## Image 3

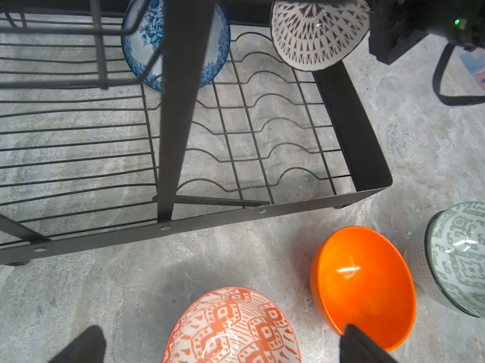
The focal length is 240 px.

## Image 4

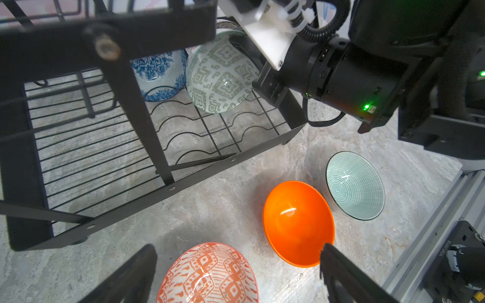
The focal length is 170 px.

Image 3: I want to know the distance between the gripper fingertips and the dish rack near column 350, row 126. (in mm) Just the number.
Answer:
311
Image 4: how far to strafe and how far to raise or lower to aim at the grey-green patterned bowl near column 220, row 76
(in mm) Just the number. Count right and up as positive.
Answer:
[-26, 70]
